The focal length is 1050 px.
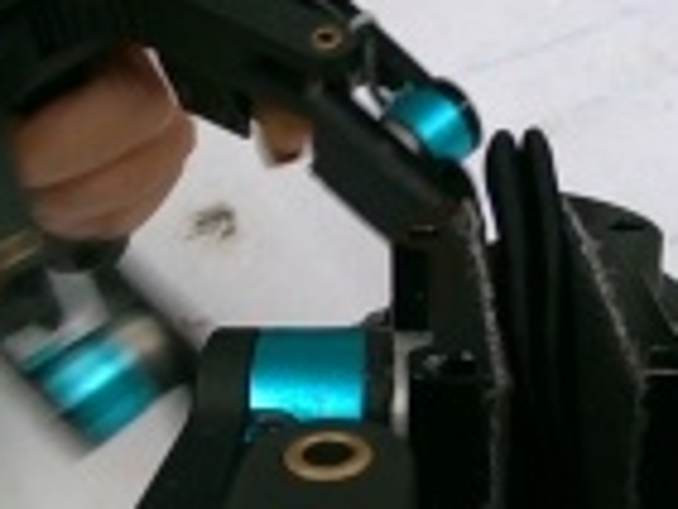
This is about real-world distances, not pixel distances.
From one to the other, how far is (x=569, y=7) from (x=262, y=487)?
1.544ft

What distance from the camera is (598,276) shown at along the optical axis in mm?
92

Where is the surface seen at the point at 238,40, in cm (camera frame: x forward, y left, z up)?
(19.1, 1.8, 3.9)

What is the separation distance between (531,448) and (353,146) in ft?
0.315

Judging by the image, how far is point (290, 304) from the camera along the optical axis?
369mm

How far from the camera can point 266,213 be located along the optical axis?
41.2 centimetres

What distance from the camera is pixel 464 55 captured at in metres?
0.481

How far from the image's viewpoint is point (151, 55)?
8.94 inches

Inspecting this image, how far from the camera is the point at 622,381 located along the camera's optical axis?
80 mm

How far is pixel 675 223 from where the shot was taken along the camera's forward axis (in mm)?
371

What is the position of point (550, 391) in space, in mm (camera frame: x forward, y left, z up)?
(96, -20, -13)

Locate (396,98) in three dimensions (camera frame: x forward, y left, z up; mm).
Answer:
(183, -10, 27)

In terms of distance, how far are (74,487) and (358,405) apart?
258mm

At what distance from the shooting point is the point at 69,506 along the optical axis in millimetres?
317

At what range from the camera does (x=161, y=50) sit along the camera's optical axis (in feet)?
0.676
